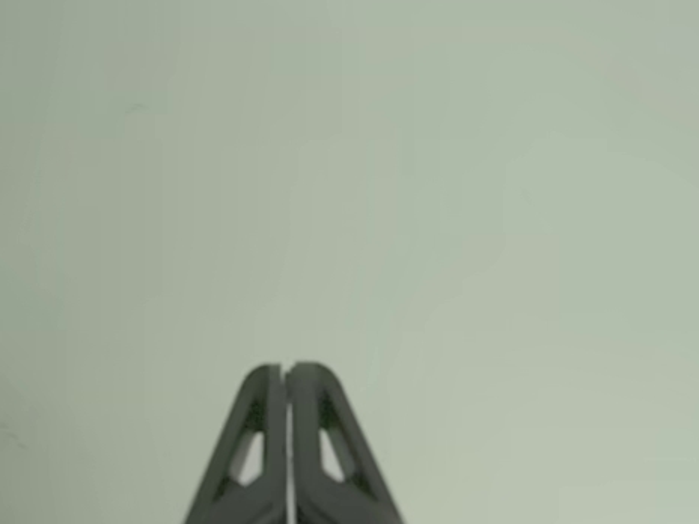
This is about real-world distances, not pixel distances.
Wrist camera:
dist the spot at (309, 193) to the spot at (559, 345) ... 292 mm
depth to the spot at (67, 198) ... 641 mm
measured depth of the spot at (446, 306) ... 715 mm
